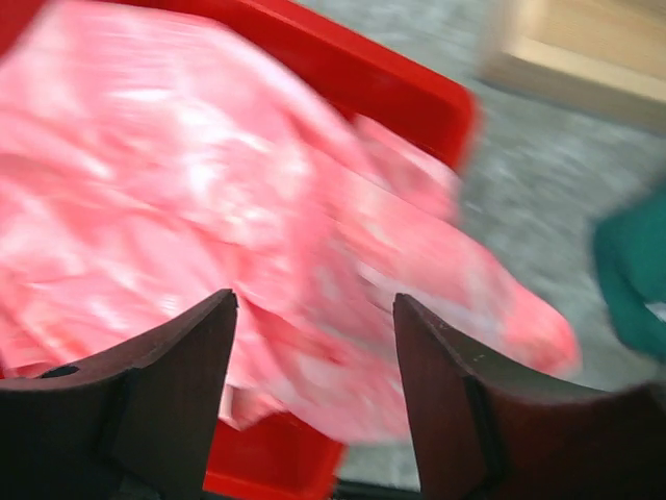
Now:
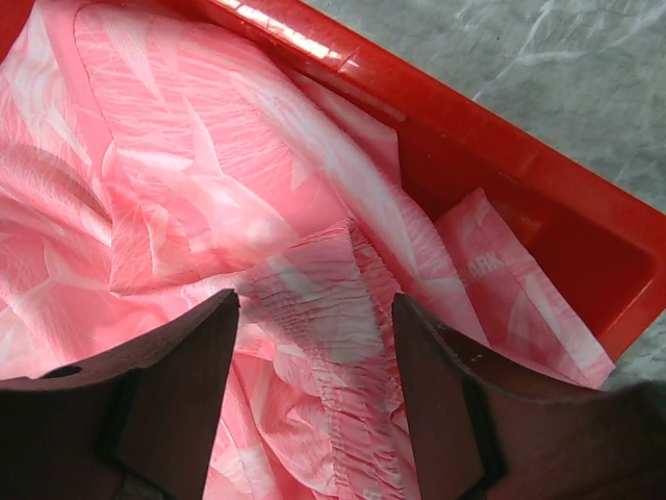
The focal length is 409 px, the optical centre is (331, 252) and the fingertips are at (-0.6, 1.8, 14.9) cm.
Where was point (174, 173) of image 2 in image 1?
[157, 102]
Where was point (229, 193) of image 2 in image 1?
[197, 111]
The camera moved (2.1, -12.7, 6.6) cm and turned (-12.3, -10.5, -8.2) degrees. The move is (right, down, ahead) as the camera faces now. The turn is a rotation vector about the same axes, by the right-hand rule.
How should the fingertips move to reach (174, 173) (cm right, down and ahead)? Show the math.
In image 1: (157, 102)
Lens distortion: small
Corrected for the turn = (157, 102) rotated by (12.3, 10.5, 8.2) degrees = (256, -16)
Parallax in y = -16 - 173 = -189 px
Pixels from centre = -16 - 252 = -268 px
Depth = (focal length * move down - pixels from centre * move ahead) / parallax = (409 * (-12.7) - (-268) * 6.6) / (-189) = (-5194.3 - (-1768.8)) / (-189) = -3425.5 / (-189) = 18.1 cm
Right of the camera = (x - centre x) * depth / focal length = (174 - 331) * 18.1 / 409 = -6.9 cm
Down from the camera = (y - centre y) * depth / focal length = (173 - 252) * 18.1 / 409 = -3.5 cm
From the fingertips = (right, down, depth) - fingertips = (-6.9, -3.5, 18.1) - (-0.6, 1.8, 14.9) = (-6.3, -5.3, 3.2) cm
Between the fingers? no
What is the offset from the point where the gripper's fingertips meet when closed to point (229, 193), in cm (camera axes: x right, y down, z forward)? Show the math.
In image 1: (197, 111)
Lens distortion: small
Corrected for the turn = (197, 111) rotated by (12.3, 10.5, 8.2) degrees = (295, -3)
Parallax in y = -3 - 193 = -196 px
Pixels from centre = -3 - 252 = -255 px
Depth = (focal length * move down - pixels from centre * move ahead) / parallax = (409 * (-12.7) - (-255) * 6.6) / (-196) = (-5194.3 - (-1683)) / (-196) = -3511.3 / (-196) = 17.9 cm
Right of the camera = (x - centre x) * depth / focal length = (229 - 331) * 17.9 / 409 = -4.5 cm
Down from the camera = (y - centre y) * depth / focal length = (193 - 252) * 17.9 / 409 = -2.6 cm
From the fingertips = (right, down, depth) - fingertips = (-4.5, -2.6, 17.9) - (-0.6, 1.8, 14.9) = (-3.9, -4.4, 3.0) cm
Between the fingers? no
